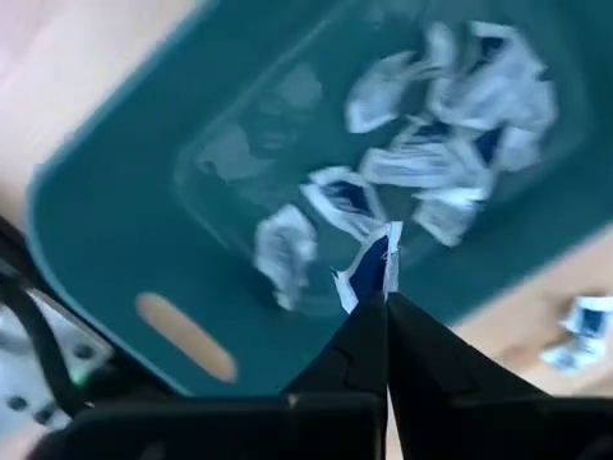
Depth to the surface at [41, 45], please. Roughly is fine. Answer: 19 centimetres.
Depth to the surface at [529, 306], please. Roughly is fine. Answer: 22 centimetres.
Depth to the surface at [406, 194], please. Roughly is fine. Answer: 19 centimetres.
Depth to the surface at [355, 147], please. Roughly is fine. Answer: 19 centimetres.
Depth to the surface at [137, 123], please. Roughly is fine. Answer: 14 centimetres.
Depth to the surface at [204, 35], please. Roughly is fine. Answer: 12 centimetres.
